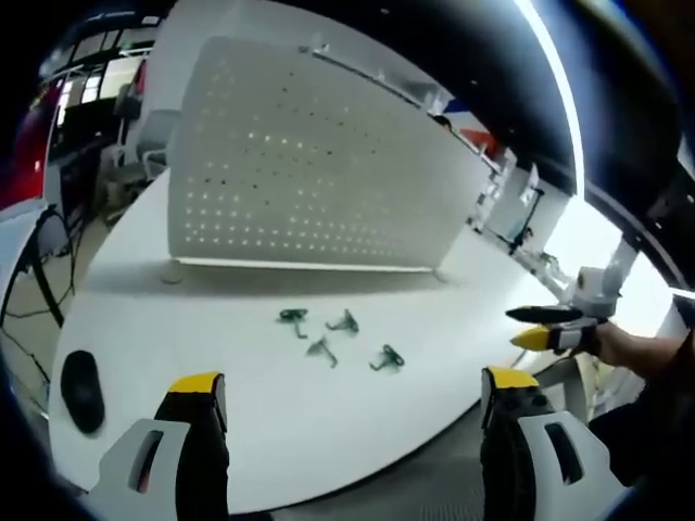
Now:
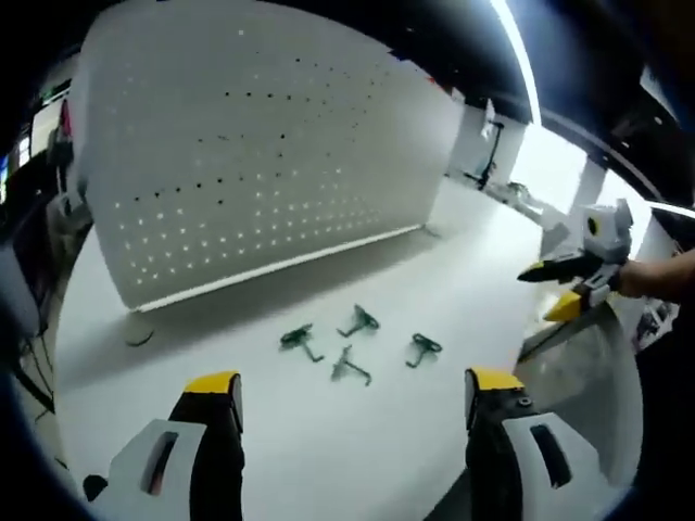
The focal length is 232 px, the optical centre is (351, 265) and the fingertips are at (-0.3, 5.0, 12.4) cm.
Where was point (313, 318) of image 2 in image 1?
[310, 308]
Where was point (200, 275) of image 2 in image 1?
[235, 251]
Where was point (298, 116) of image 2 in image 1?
[345, 142]
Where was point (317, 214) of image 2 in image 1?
[338, 234]
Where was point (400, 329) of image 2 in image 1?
[376, 339]
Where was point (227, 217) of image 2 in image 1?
[269, 215]
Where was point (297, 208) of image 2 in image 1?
[323, 225]
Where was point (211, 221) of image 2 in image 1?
[256, 214]
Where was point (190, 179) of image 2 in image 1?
[250, 178]
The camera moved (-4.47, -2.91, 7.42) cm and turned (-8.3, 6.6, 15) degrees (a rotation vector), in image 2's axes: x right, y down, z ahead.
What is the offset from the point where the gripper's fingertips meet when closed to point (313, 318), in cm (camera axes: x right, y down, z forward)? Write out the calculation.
Match in image 1: (310, 308)
Lens distortion: small
Corrected for the turn = (310, 308) rotated by (8.3, -6.6, -15) degrees = (291, 288)
Disparity in y = 288 − 318 = -30 px
Pixels from centre = 288 − 265 = 23 px
Depth = (focal length × move down − pixels from centre × move ahead) / disparity = (232 × (-2.91) − 23 × 7.42) / (-30) = (-675.12 − 170.66) / (-30) = -845.78 / (-30) = 28.2 cm
Right of the camera ≈ -4.8 cm
Down from the camera ≈ 6.6 cm
Offset = (right, down, depth) − fingertips = (-4.8, 6.6, 28.2) − (-0.3, 5.0, 12.4) = (-4.5, 1.6, 15.8) cm
If I closed now, would that point be between the fingertips? no
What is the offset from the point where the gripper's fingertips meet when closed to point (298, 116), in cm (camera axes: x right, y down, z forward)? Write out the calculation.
Match in image 1: (345, 142)
Lens distortion: too large to triangulate
Depth by eye ≈ 23.6 cm
Right of the camera ≈ -6.6 cm
Down from the camera ≈ -18.3 cm
Offset = (right, down, depth) − fingertips = (-6.6, -18.3, 23.6) − (-0.3, 5.0, 12.4) = (-6.3, -23.3, 11.2) cm
If I closed now, would that point be between the fingertips? no
